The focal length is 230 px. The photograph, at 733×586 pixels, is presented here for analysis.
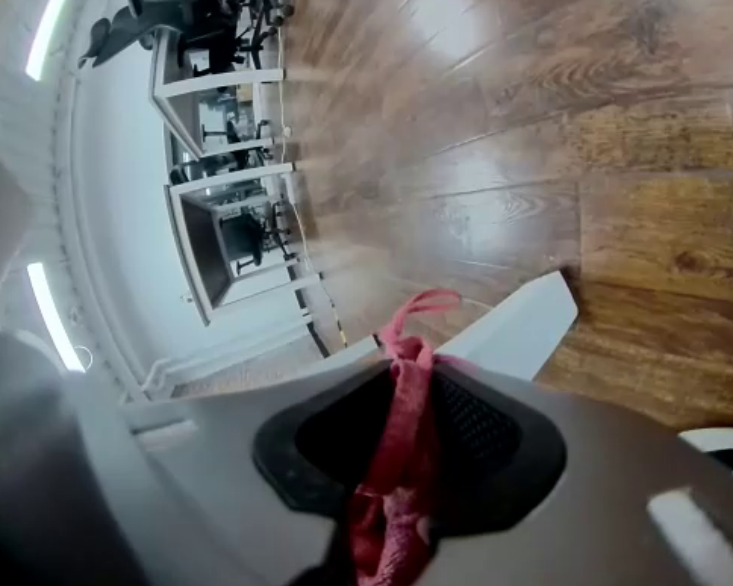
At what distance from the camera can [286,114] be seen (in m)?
1.096

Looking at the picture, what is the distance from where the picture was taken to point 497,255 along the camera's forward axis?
0.264 metres

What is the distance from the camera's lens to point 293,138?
42.99 inches

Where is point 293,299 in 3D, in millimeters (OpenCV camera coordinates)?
(-1115, 106, 3526)

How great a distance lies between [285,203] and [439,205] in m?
2.242

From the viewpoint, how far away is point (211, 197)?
2722mm

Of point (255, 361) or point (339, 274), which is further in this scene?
point (255, 361)

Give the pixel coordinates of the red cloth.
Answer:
(396,485)

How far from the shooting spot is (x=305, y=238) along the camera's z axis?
5.320 feet

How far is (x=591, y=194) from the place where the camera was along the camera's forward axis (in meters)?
0.131

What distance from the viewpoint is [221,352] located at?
10.209ft

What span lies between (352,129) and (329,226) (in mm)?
500

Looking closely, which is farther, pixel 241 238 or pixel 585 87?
pixel 241 238

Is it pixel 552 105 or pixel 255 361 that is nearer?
pixel 552 105

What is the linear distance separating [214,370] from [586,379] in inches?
162.17

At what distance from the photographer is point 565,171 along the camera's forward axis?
0.471 ft

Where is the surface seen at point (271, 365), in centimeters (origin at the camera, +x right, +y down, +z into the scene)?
(-131.0, 101.2, 315.6)

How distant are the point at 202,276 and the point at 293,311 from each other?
2.244m
